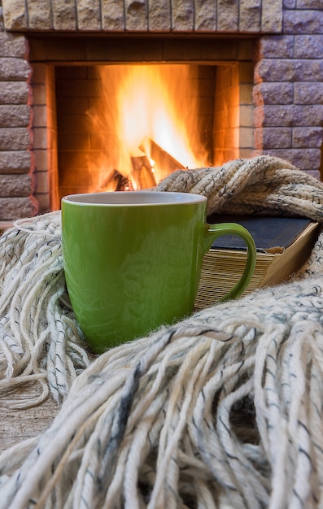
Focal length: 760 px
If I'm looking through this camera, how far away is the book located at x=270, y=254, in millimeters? 543
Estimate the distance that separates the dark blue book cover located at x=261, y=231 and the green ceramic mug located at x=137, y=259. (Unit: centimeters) 13.0
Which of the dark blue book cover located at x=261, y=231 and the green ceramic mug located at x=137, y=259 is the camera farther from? dark blue book cover
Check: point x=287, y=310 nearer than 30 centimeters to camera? no
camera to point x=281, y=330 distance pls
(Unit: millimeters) 483
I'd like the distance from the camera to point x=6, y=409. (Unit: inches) 19.1
